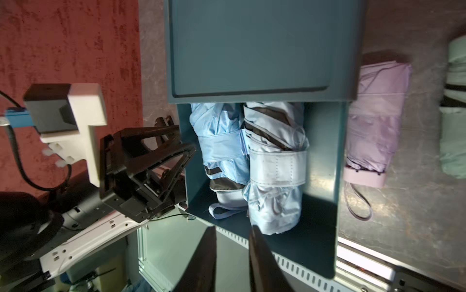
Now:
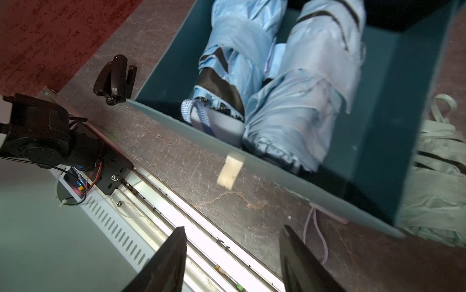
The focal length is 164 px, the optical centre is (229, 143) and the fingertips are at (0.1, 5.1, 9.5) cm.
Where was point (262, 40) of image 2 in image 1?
[230, 139]
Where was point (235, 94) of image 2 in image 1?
[232, 181]
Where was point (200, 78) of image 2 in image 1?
[210, 183]
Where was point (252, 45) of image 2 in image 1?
[226, 149]
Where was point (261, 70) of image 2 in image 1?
[240, 156]
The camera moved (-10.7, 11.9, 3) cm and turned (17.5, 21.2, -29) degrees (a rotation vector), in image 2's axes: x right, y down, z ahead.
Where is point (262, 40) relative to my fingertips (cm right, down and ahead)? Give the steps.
In image 1: (230, 139)
Lens distortion: small
Corrected for the turn = (230, 139) rotated by (-17.5, -21.2, 29) degrees = (156, 175)
Disparity in y = 175 - 40 = 135 px
Pixels from centre = 175 - 143 = 32 px
Depth = (focal length × move down - pixels from centre × move ahead) / disparity = (164 × 11.9 - 32 × 3) / 135 = (1951.6 - 96) / 135 = 1855.6 / 135 = 13.7 cm
Right of the camera ≈ 2.7 cm
Down from the camera ≈ -8.0 cm
Offset = (right, down, depth) - fingertips = (2.7, -8.0, 13.7) - (0.1, 5.1, 9.5) = (2.6, -13.1, 4.2) cm
Between the fingers? no
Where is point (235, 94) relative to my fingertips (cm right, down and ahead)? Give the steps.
In image 1: (232, 181)
Lens distortion: small
Corrected for the turn = (232, 181) rotated by (-17.5, -21.2, 29) degrees = (128, 223)
Disparity in y = 223 - 94 = 129 px
Pixels from centre = 223 - 143 = 80 px
Depth = (focal length × move down - pixels from centre × move ahead) / disparity = (164 × 11.9 - 80 × 3) / 129 = (1951.6 - 240) / 129 = 1711.6 / 129 = 13.3 cm
Right of the camera ≈ 0.4 cm
Down from the camera ≈ -3.7 cm
Offset = (right, down, depth) - fingertips = (0.4, -3.7, 13.3) - (0.1, 5.1, 9.5) = (0.3, -8.8, 3.8) cm
Between the fingers? no
